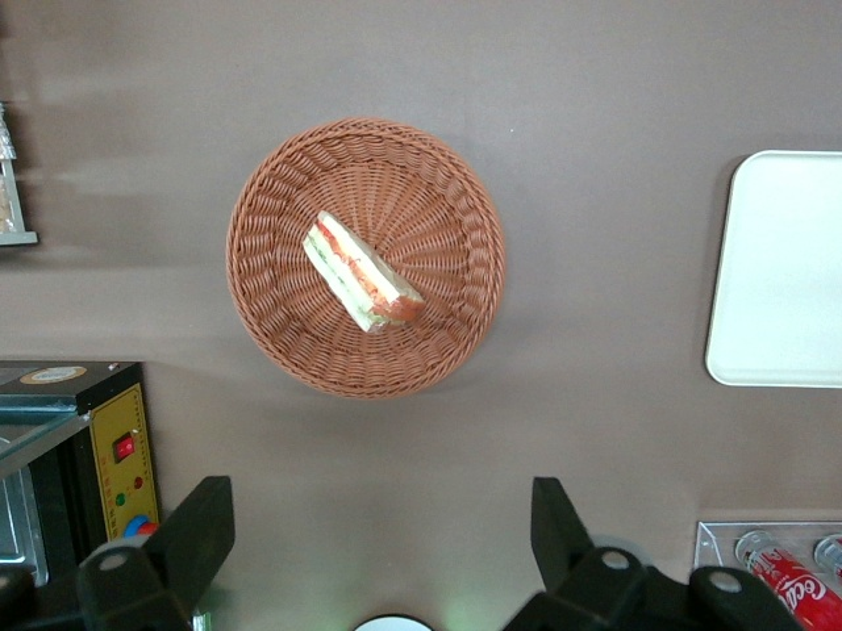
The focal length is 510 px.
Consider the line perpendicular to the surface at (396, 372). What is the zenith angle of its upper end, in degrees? 50°.
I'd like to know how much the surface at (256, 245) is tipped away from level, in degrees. 57°.
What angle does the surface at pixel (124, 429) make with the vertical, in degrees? 2°.
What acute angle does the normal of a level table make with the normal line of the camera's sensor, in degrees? 12°.
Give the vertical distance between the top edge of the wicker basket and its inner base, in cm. 4.2 cm.
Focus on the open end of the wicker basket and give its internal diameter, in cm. 27.5 cm.
